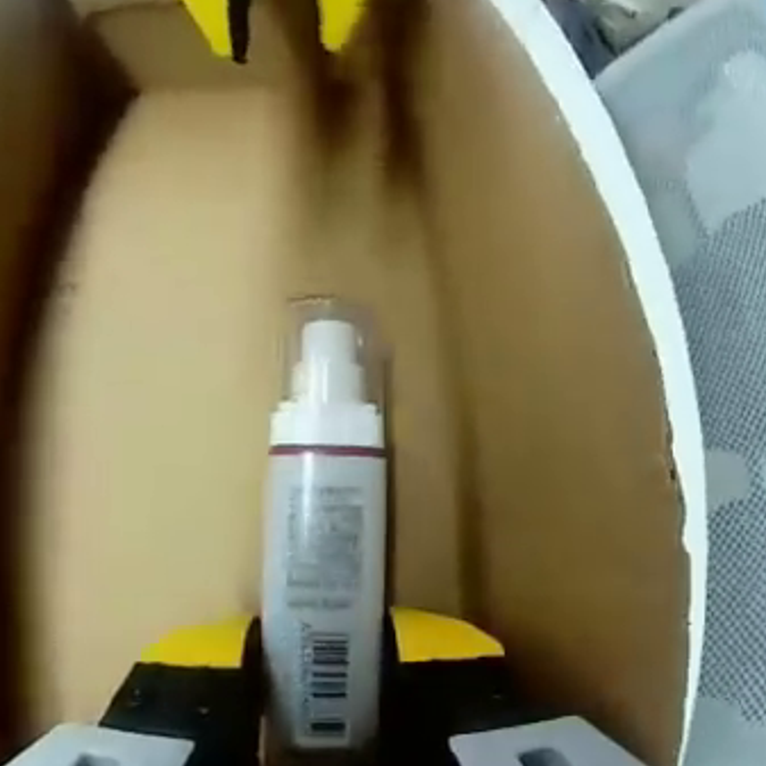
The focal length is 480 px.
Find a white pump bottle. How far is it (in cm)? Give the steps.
Location: (323, 544)
Opposite edges: (265, 529), (388, 534)
Span in the image = sqrt((388 - 265)^2 + (534 - 529)^2) = 123 px
Real span ≈ 2.8 cm
Distance from the camera = focal length * real span / span in the image = 480 * 2.8 / 123 = 10.9 cm
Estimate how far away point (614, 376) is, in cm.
6.6
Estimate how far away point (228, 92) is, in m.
0.182
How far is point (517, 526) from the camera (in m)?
0.100
